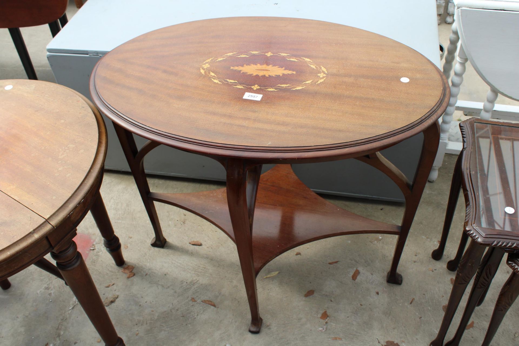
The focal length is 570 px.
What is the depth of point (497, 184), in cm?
131.8
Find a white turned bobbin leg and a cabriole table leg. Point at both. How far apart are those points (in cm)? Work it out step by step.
White turned bobbin leg: at (449, 112), depth ~ 199.9 cm
Cabriole table leg: at (244, 229), depth ~ 139.6 cm
Gap in the image plane ~ 78.4 cm
Depth gap = 199.9 - 139.6 = 60.3 cm
Straight-line distance = sqrt(gap in the image plane**2 + depth gap**2) = sqrt(78.4**2 + 60.3**2) = 98.9 cm
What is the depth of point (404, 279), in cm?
180.7
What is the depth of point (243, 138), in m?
1.22
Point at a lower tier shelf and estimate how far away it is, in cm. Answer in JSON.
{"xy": [279, 214], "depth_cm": 174.7}
